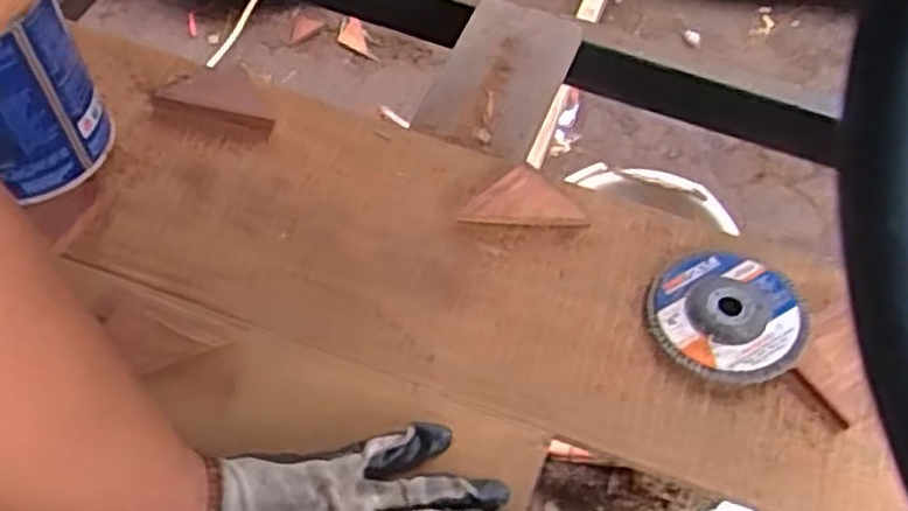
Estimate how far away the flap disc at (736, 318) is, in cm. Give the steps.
Edges: (645, 317), (808, 317)
Physical size ≈ 10.3 cm
Apparent size = 808 − 645 = 163 px
Focal length ≈ 840 px
Distance = focal length × physical size / apparent size = 840 × 10.3 / 163 = 53.1 cm
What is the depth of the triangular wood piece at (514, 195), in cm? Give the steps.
Edges: (455, 218), (589, 220)
Physical size ≈ 9.1 cm
Apparent size = √((589 − 455)² + (220 − 218)²) = 134 px
Distance = focal length × physical size / apparent size = 840 × 9.1 / 134 = 57.0 cm
